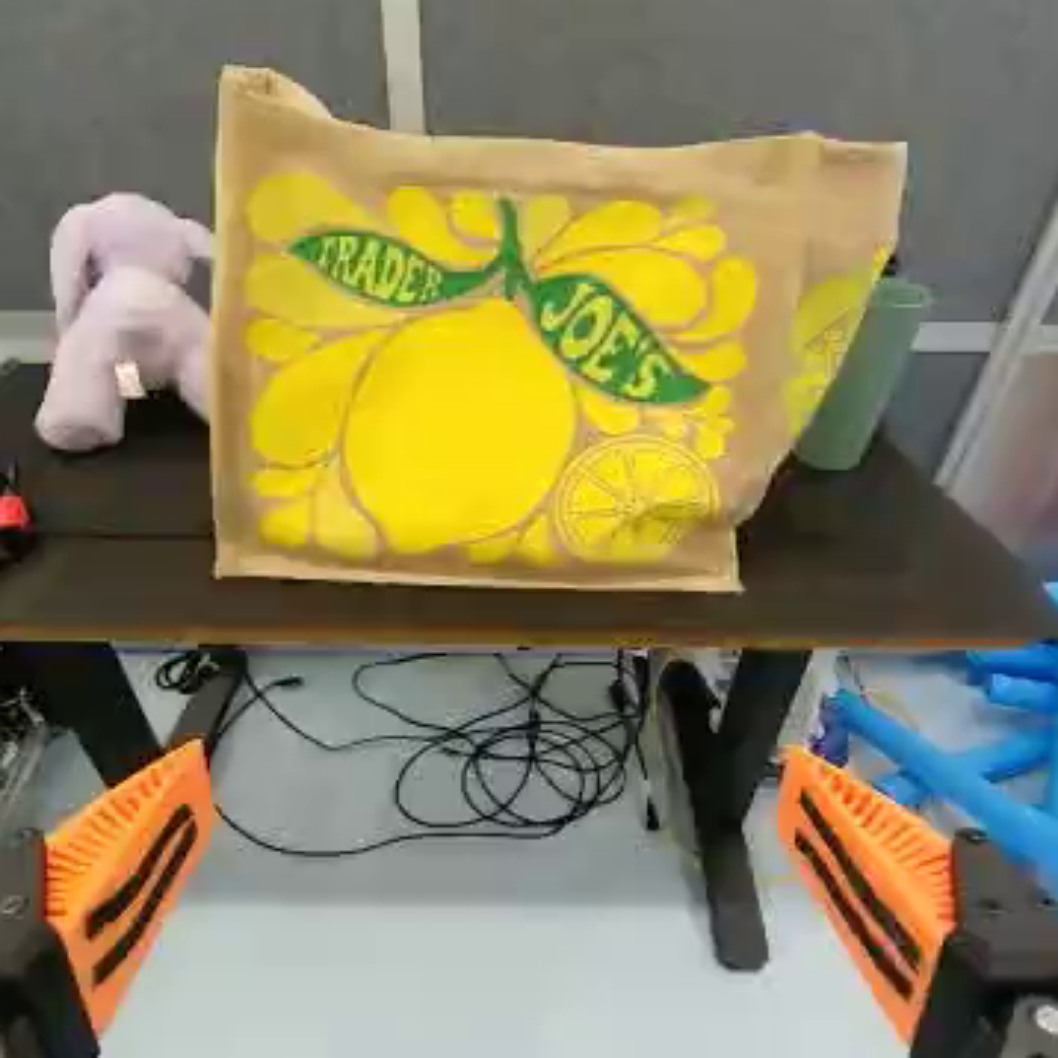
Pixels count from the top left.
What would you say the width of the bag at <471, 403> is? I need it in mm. Approx. 315 mm
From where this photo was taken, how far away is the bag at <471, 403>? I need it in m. Approx. 0.535 m
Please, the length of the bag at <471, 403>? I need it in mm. Approx. 451 mm
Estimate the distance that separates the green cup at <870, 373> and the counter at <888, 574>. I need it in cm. Approx. 20.0 cm
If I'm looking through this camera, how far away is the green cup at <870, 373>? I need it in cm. Approx. 66.5 cm
